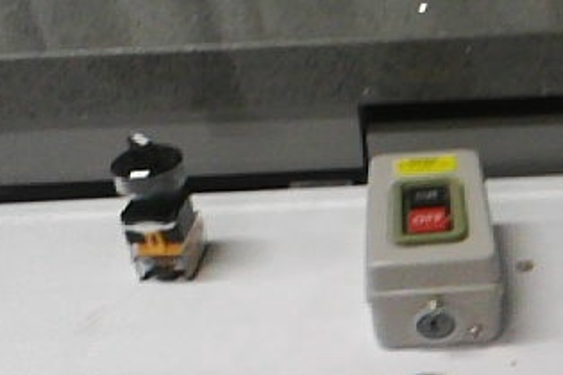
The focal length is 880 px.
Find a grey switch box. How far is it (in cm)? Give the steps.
Pixel: (435, 290)
Edges: (366, 252), (495, 246)
Size in the image = √((495 - 366)² + (252 - 246)²) = 129 px
True size ≈ 5.7 cm
Distance = focal length × true size / size in the image = 880 × 5.7 / 129 = 38.9 cm
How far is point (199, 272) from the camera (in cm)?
46.8
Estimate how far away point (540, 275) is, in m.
0.449
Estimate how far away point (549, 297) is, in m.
0.434
